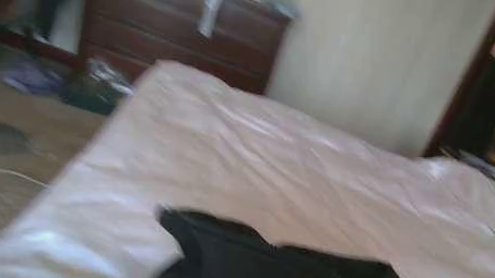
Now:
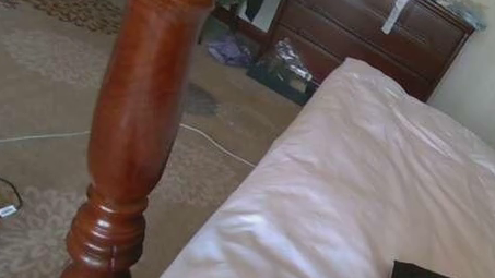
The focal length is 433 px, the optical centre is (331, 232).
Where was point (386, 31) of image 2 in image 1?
[203, 32]
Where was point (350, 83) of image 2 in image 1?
[160, 84]
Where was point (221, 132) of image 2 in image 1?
[41, 168]
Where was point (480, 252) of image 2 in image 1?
[317, 217]
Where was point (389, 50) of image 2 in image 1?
[212, 51]
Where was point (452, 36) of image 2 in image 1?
[271, 29]
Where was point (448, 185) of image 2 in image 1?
[281, 164]
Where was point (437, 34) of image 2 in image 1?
[256, 28]
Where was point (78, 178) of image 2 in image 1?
out of view
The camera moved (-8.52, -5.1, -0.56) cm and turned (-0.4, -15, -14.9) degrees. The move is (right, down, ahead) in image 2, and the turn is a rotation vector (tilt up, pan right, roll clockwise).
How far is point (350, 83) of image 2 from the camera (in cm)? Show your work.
Same point in image 1: (160, 84)
Lens distortion: small
Corrected for the turn = (160, 84) rotated by (0.4, 15, 14.9) degrees = (321, 66)
Disparity in x = 321 - 350 = -29 px
Pixels from centre = 321 - 331 = -10 px
Depth = (focal length * move right - pixels from centre * move ahead) / disparity = (433 * (-8.52) - (-10) * (-0.56)) / (-29) = (-3689.16 - 5.6) / (-29) = -3694.76 / (-29) = 127.4 cm
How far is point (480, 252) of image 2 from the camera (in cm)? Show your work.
Same point in image 1: (317, 217)
Lens distortion: small
Corrected for the turn = (317, 217) rotated by (0.4, 15, 14.9) degrees = (436, 225)
Disparity in x = 436 - 480 = -44 px
Pixels from centre = 436 - 331 = 105 px
Depth = (focal length * move right - pixels from centre * move ahead) / disparity = (433 * (-8.52) - 105 * (-0.56)) / (-44) = (-3689.16 - (-58.8)) / (-44) = -3630.36 / (-44) = 82.5 cm
